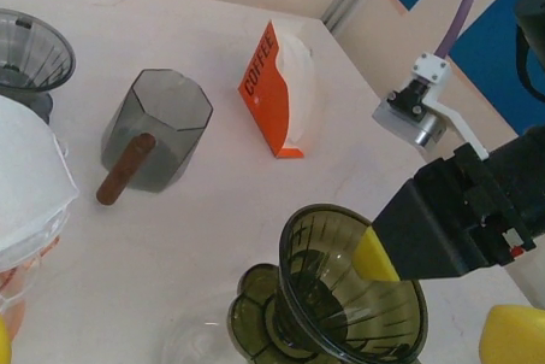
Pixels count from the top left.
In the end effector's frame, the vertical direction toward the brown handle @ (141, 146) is down.
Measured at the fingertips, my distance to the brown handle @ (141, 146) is 317 mm.
